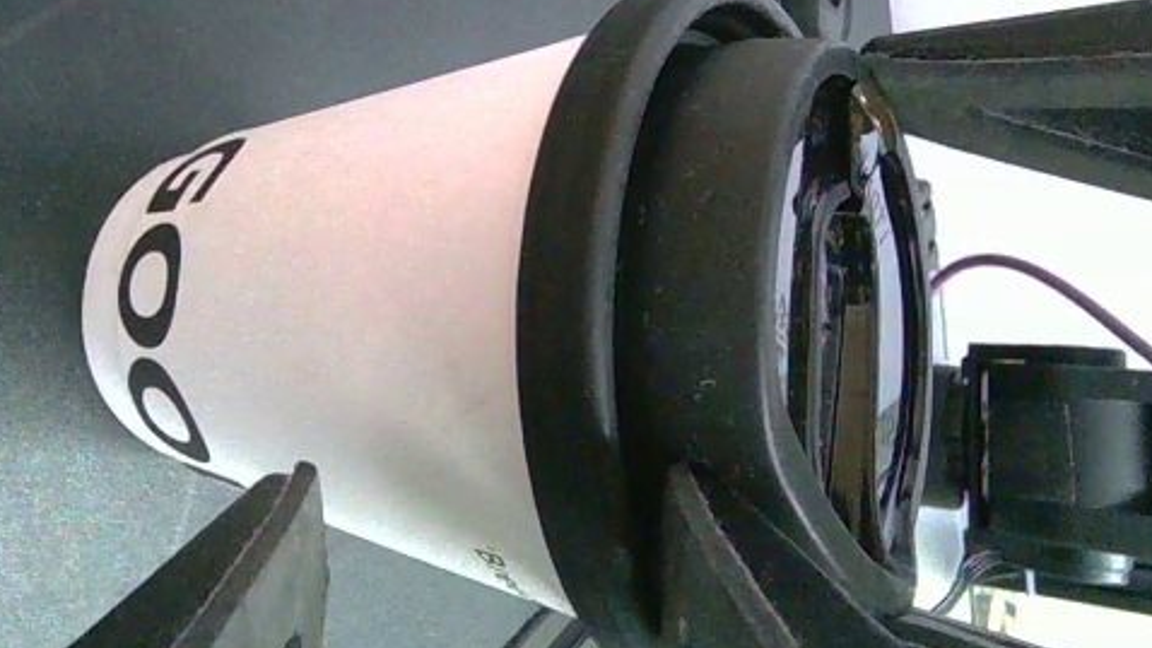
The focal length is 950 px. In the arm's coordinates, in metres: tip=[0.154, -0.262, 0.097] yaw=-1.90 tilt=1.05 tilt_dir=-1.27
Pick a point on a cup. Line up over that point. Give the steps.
Cup: pixel (365, 316)
Where the gripper would land: (494, 525)
Gap right in the image ≈ 0.000 m
Gap up in the image ≈ 0.020 m
Image right, in the arm's axes = (cos(yaw), sin(yaw)) = (cos(-1.90), sin(-1.90)) = (-0.323, -0.946)
Image up, in the arm's axes = (-sin(yaw), cos(yaw)) = (0.946, -0.323)
Move = gap right × image right + gap up × image up = 0.000 × (-0.323, -0.946) + 0.020 × (0.946, -0.323) = (0.019, -0.006) m
New position = tip + move = (0.154, -0.262) + (0.019, -0.006) = (0.173, -0.268) m
Distance to move = √(0.019² + (-0.006)²) = 0.01992 m
Already lined up (within 0.02 m)? 0.01992 < 0.02, so yes
